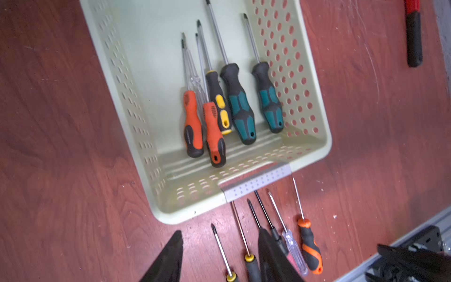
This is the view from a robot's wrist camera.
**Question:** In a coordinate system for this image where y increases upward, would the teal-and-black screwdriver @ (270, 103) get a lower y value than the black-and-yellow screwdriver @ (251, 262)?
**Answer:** no

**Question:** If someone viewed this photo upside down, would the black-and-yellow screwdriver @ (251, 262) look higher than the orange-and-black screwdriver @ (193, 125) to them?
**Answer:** yes

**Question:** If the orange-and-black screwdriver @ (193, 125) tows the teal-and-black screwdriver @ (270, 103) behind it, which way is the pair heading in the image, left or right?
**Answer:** left

